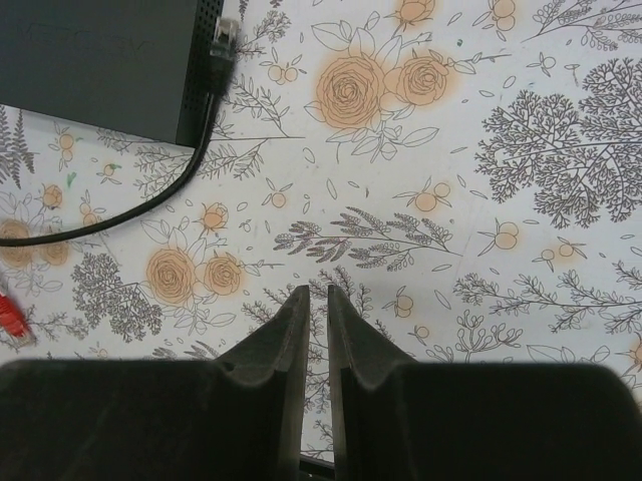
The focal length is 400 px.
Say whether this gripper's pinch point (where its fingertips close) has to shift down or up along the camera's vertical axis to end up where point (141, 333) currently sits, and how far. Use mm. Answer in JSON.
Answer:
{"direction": "down", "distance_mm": 46}

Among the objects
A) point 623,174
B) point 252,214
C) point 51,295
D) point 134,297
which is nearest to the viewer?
point 623,174

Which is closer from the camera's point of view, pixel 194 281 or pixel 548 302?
pixel 548 302

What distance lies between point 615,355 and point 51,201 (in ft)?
1.254

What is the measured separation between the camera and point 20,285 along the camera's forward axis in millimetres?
315

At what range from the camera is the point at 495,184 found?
0.693 ft

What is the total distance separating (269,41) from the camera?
236 millimetres

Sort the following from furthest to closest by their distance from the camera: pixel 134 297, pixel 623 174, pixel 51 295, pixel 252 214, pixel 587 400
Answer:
pixel 51 295 > pixel 134 297 > pixel 252 214 > pixel 623 174 > pixel 587 400

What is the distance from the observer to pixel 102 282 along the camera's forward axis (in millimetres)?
292

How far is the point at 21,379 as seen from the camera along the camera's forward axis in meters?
0.033

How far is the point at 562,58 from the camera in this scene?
0.196m

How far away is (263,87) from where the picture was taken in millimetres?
241

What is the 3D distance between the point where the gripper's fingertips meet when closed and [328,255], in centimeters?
9.3

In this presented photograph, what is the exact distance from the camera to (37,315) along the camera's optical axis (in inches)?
12.36

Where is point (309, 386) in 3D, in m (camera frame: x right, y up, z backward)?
(-0.008, -0.092, -0.255)

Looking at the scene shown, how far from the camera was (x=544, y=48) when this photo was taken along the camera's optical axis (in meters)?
0.198

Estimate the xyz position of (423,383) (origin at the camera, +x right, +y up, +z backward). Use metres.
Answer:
(0.010, -0.014, -0.040)

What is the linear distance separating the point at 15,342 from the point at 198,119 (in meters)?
0.250

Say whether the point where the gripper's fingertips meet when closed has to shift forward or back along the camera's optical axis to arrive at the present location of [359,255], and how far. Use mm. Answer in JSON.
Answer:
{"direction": "forward", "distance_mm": 87}

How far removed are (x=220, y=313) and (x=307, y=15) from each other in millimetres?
194

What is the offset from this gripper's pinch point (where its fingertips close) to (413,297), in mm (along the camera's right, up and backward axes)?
(55, -11, -81)

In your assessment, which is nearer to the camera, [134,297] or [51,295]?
[134,297]

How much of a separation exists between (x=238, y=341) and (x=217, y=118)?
0.196 meters

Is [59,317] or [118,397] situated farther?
[59,317]

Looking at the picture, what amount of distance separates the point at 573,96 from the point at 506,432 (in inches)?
8.66

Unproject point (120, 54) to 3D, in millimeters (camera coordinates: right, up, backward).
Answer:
(-122, 115, -236)
